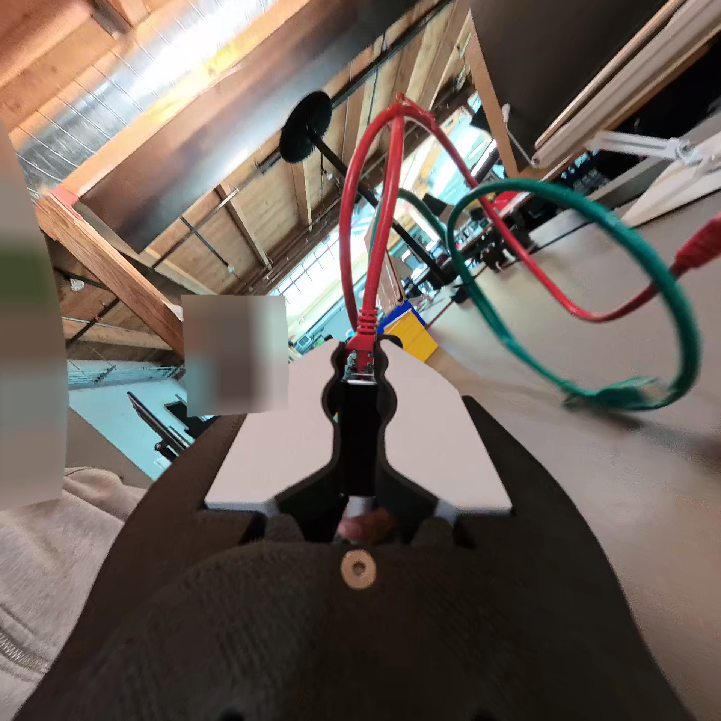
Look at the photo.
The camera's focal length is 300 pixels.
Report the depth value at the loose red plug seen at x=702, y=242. about 11.6cm
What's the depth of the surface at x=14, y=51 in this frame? about 176.7cm
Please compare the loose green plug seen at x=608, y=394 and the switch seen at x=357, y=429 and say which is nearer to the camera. the switch
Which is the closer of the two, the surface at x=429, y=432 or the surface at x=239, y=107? the surface at x=429, y=432
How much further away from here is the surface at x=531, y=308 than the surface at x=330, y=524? about 22.4cm
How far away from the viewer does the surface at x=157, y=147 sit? about 217.7cm
